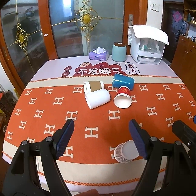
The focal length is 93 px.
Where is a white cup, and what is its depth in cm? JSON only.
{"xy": [97, 98], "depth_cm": 36.7}
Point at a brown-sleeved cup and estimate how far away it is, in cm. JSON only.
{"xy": [93, 86], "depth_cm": 40.1}
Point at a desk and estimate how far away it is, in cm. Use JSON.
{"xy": [157, 90], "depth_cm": 46.1}
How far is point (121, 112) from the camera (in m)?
0.38
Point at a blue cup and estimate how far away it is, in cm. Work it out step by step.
Position in the image: (123, 82)
Opposite edges: (112, 79), (133, 84)
Apparent size = sqrt((133 - 112)^2 + (84 - 79)^2) = 22 px
Real size ≈ 10.5 cm
Distance = focal length * real size / apparent size = 93 * 10.5 / 22 = 44.4 cm
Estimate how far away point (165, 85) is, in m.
0.49
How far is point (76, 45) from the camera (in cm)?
72.5
